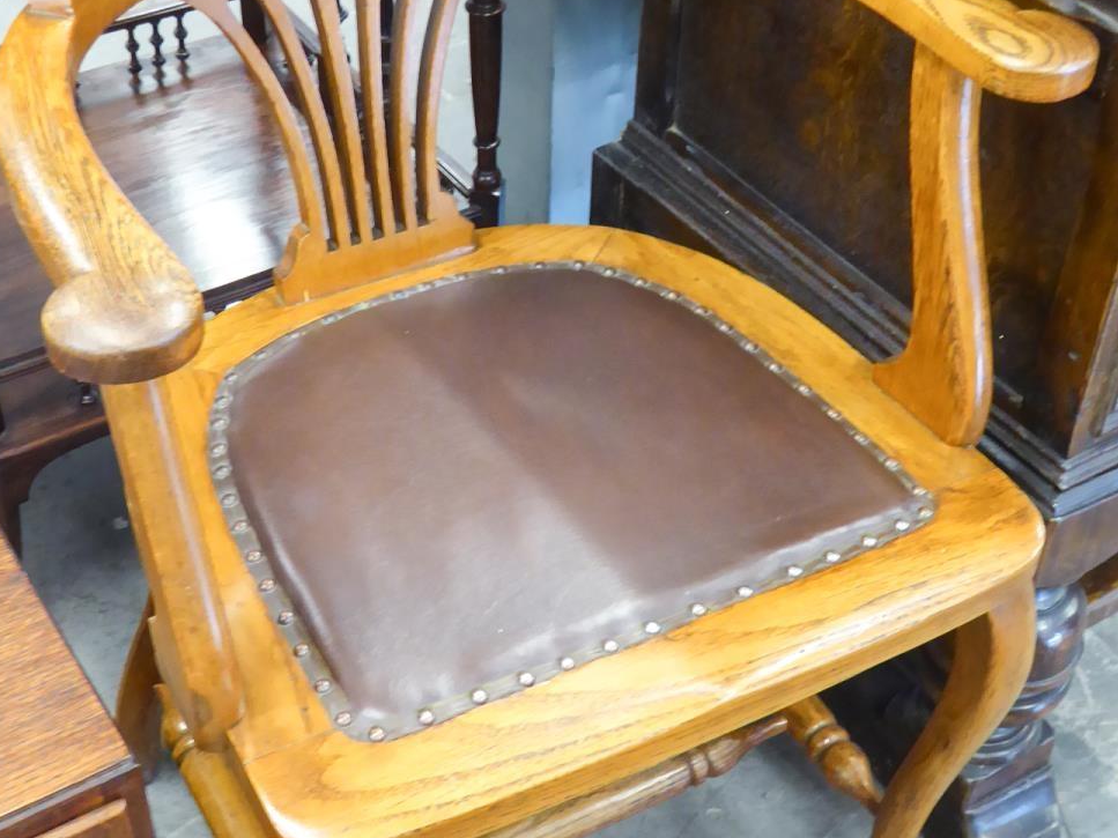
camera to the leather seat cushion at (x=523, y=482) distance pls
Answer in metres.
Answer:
1.58 metres
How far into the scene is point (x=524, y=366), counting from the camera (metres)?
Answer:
1.68 metres
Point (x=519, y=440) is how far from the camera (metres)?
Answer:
1.61 metres
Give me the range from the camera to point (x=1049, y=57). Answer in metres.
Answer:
1.47 metres
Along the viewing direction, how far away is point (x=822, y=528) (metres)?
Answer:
1.57 metres
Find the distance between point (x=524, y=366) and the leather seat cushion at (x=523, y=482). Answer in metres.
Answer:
0.12 metres
